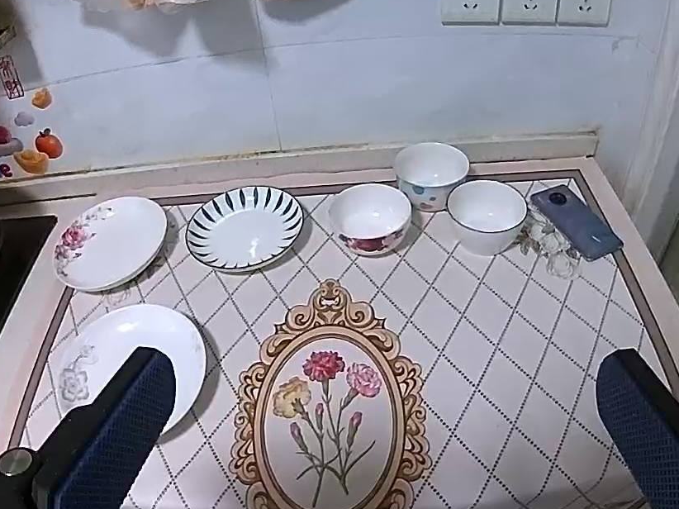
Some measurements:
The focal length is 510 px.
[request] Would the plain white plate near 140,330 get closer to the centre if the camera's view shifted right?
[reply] No.
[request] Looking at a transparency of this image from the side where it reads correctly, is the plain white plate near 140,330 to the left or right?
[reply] Left.
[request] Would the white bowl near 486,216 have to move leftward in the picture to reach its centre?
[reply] Yes.
